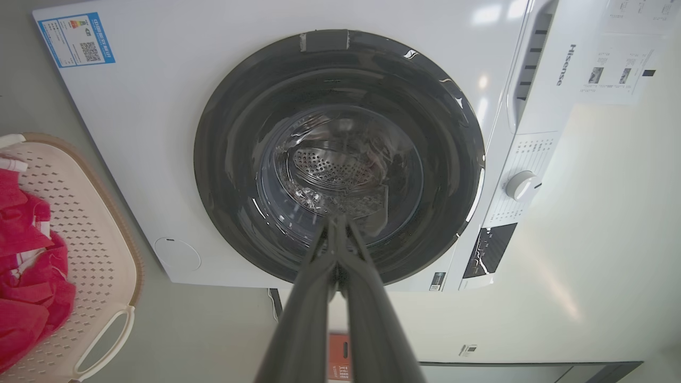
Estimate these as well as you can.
Q1. how far between the basket at (95, 250) and point (558, 31)
Roughly is fine.
A1. 81cm

Q2. Guess how far the basket at (95, 250) is from the lens. Roughly is fine.
A2. 43cm

Q3. I want the depth gap: how far behind point (558, 31) is point (104, 291)? Roughly is fine.
A3. 6cm

Q4. In this picture, how far from the camera is point (504, 122)? Roughly is fine.
A4. 44cm

Q5. Measure the straight-line distance from point (504, 122) to point (49, 85). Roughly is fine.
A5. 78cm

